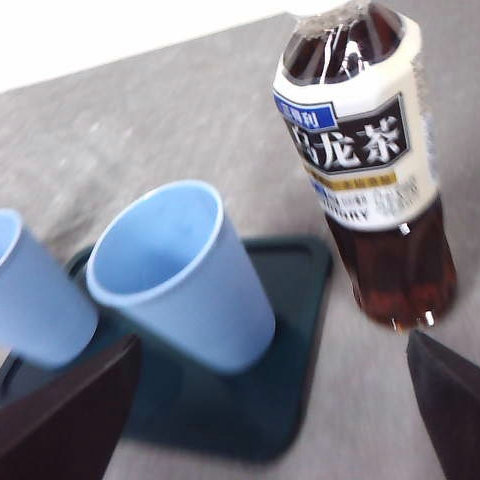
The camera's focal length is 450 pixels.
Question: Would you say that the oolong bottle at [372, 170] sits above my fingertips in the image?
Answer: Yes.

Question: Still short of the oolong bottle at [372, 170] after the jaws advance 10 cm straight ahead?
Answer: No

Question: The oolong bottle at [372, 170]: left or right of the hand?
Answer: I'd say right.

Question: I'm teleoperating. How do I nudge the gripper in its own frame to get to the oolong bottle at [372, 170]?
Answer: The gripper should go 3.8 cm right, 3.3 cm up and 7.1 cm forward.

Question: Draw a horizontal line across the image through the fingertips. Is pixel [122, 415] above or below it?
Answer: Pixel [122, 415] appears below the fingertips in the image.

